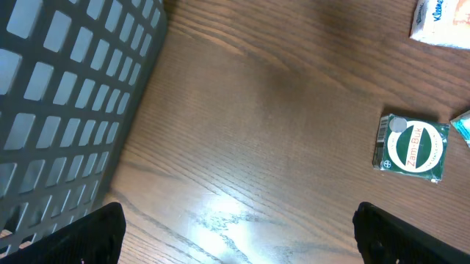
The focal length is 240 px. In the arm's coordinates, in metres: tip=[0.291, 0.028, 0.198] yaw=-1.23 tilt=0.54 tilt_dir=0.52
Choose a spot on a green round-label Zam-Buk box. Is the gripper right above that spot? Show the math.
Green round-label Zam-Buk box: at (412, 138)
Going straight down, the gripper lands at: (252, 172)
Gap right in the image: about 0.174 m
Gap up in the image: about 0.041 m
Image right, in the arm's axes = (cos(yaw), sin(yaw)) = (cos(-1.23), sin(-1.23)) = (0.334, -0.942)
Image up, in the arm's axes = (-sin(yaw), cos(yaw)) = (0.942, 0.334)
Move = gap right * image right + gap up * image up = 0.174 * (0.334, -0.942) + 0.041 * (0.942, 0.334) = (0.097, -0.150) m
Target = tip + move = (0.291, 0.028) + (0.097, -0.150) = (0.388, -0.122) m
Distance to move = sqrt(0.097^2 + (-0.150)^2) = 0.179 m
Lined up (within 0.02 m)? 0.179 >= 0.02, so no
